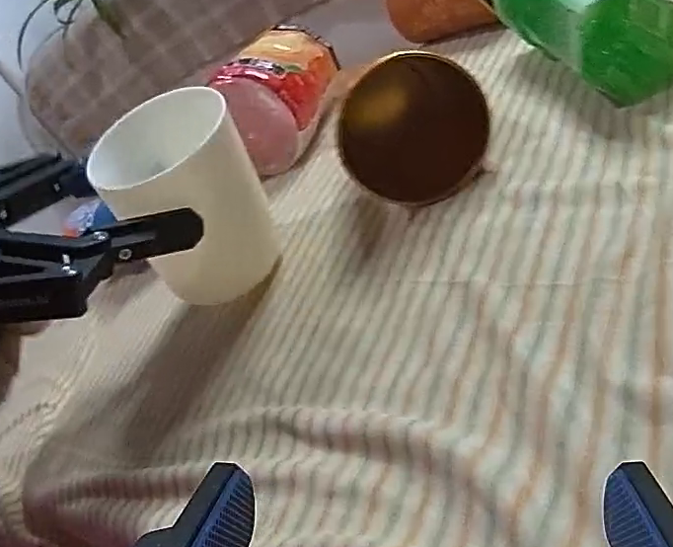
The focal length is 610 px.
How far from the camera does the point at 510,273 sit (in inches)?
8.86

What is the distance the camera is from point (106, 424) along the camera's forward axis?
1.100 ft

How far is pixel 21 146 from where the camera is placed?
73.1 cm

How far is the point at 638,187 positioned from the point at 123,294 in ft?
1.23

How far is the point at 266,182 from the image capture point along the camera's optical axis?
17.09 inches

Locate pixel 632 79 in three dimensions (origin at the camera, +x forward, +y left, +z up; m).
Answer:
(0.248, -0.134, 0.093)

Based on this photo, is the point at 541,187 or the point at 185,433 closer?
the point at 541,187

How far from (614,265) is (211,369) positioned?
7.97 inches

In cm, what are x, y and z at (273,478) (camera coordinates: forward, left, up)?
(21.9, 2.5, -7.6)

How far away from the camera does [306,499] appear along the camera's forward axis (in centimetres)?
20.6

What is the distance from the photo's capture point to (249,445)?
0.25 m

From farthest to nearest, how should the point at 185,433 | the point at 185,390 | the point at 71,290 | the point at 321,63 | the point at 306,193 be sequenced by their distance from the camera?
the point at 321,63, the point at 306,193, the point at 185,390, the point at 185,433, the point at 71,290

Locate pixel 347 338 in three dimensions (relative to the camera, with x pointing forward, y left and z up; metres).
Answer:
(0.258, -0.005, -0.027)

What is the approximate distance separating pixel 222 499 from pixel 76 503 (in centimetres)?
24.7

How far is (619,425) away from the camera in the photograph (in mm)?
153

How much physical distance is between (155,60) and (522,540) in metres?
0.60

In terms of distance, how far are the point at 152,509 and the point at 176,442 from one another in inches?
1.42

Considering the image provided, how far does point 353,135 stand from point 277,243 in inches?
3.35

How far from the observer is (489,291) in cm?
22.4

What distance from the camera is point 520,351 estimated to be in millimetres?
196

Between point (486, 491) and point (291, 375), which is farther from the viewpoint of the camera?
point (291, 375)

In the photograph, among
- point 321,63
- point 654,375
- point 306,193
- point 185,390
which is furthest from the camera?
point 321,63

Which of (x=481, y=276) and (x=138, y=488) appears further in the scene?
(x=138, y=488)
